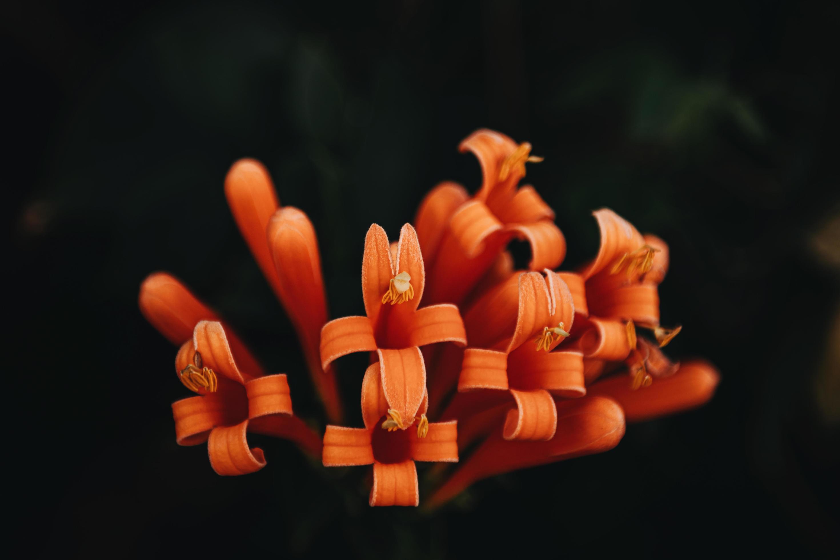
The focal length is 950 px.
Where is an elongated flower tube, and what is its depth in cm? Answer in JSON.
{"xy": [285, 262], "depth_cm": 17.8}
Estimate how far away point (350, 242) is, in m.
0.231
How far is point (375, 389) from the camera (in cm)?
16.2
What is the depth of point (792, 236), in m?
0.243
